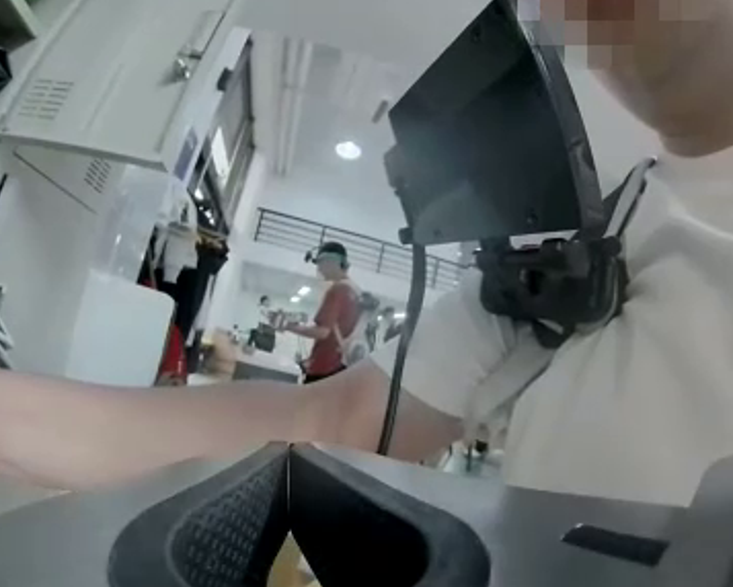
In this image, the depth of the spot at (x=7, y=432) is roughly 9.6 cm.
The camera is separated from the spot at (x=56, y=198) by 32.4 cm.
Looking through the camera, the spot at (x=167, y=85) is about 27.7 cm away.
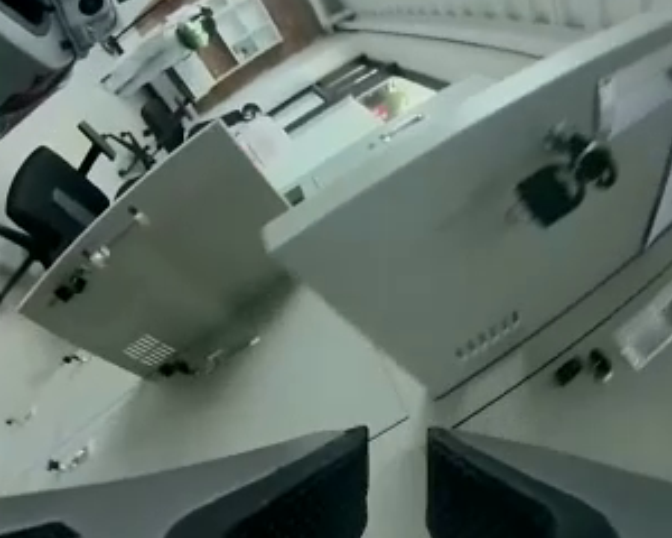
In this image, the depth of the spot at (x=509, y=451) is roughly 8.0 cm.
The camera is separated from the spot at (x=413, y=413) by 29.2 cm.
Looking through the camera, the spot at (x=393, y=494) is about 25.4 cm away.
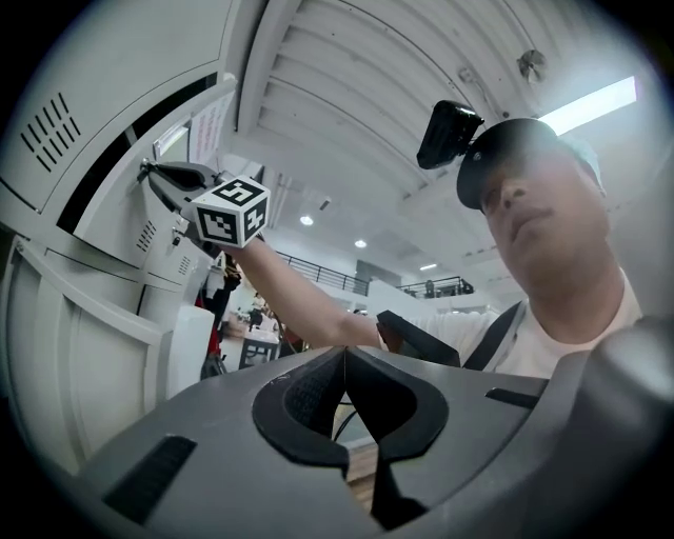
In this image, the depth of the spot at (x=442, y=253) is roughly 234.9 cm.
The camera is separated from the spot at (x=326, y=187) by 153.1 cm.
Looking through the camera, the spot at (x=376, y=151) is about 125.7 cm away.
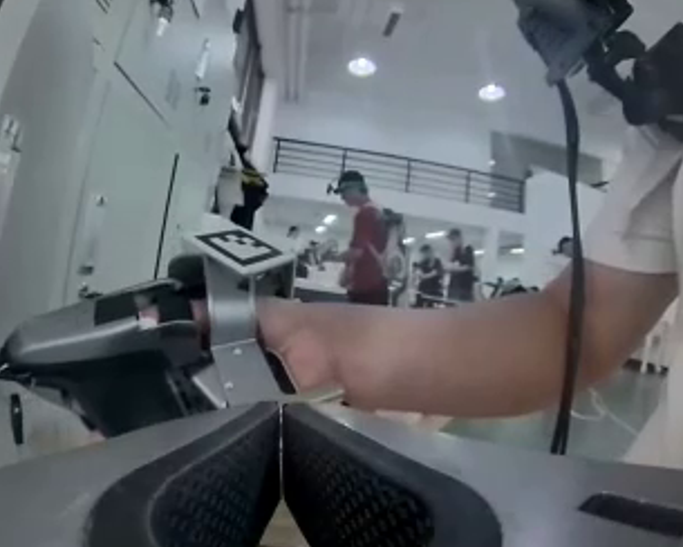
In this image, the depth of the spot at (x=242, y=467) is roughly 8.7 cm.
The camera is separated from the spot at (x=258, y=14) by 398.7 cm.
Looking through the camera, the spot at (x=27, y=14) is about 17.3 cm away.
